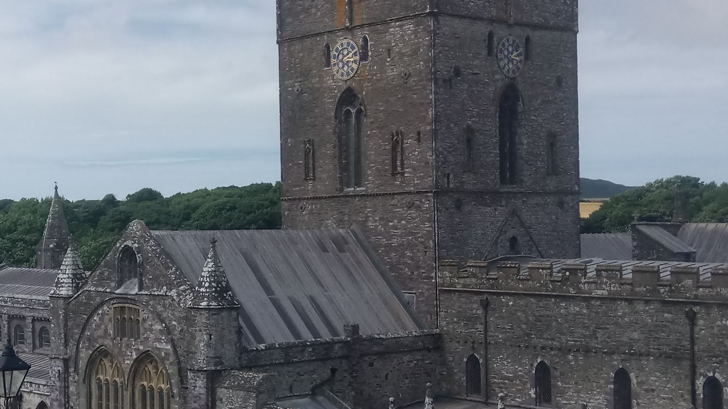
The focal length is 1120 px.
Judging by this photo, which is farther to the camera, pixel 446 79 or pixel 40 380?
pixel 40 380

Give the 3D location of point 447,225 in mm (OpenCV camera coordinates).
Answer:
(2579, 666, 36071)

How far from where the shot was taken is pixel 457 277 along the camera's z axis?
117ft

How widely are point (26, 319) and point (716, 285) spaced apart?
36.5 m

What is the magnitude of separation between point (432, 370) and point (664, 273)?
8.21 m

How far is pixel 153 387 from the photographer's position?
105 ft

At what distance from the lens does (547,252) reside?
39220mm

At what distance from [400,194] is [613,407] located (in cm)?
935

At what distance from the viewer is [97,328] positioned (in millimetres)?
33278

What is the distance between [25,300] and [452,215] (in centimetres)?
2808

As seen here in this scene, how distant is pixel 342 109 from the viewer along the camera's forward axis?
3851 cm

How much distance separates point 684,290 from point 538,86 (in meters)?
10.8

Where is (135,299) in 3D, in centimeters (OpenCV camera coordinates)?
(-662, 278, 3188)

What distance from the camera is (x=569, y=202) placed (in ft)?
131

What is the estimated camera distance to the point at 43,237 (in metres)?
65.7

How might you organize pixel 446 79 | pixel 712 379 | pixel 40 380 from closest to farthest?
pixel 712 379, pixel 446 79, pixel 40 380

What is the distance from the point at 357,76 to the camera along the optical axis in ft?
124

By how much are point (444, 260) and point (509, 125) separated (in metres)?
5.66

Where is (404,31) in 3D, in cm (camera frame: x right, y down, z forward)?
(125, -557, 3645)

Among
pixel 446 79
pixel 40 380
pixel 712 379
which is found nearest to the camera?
pixel 712 379

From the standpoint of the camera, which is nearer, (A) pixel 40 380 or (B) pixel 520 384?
(B) pixel 520 384

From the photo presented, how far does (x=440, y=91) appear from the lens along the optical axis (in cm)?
3594
